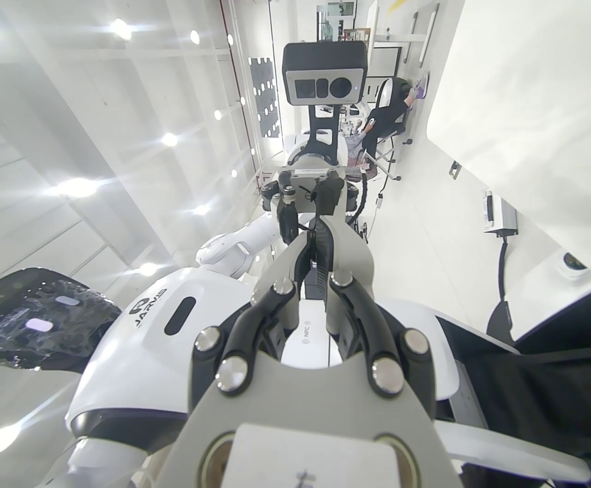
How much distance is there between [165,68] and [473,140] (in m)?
6.530

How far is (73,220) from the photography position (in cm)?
348.0

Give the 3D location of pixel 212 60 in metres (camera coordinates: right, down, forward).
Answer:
(-2.816, -4.667, 5.742)

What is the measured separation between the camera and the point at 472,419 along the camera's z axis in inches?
18.87

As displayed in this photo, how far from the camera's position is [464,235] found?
1.421 metres

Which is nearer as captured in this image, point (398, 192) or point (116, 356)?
point (116, 356)

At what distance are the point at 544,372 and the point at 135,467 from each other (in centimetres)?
80.8

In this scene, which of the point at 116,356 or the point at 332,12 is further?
the point at 332,12

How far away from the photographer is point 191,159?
5.241 meters

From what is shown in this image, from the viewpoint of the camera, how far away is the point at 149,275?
4.568 metres

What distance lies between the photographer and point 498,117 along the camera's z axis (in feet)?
1.119

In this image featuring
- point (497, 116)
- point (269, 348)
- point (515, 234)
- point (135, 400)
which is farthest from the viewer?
point (515, 234)

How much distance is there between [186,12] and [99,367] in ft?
25.547

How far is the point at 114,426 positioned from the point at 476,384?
29.73 inches

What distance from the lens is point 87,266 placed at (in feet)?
11.996

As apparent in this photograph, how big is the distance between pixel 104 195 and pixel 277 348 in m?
5.429

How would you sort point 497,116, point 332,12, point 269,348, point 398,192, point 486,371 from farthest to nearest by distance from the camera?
point 332,12 → point 398,192 → point 486,371 → point 497,116 → point 269,348

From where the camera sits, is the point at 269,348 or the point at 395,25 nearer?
the point at 269,348

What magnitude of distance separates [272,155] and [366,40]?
5726 mm

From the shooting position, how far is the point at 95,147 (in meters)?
3.586

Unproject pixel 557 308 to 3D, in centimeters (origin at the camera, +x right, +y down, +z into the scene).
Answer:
(59.6, 19.6, 50.1)

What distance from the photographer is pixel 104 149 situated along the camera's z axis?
3.696 meters

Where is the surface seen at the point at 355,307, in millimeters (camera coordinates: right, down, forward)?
(16, 30, 77)
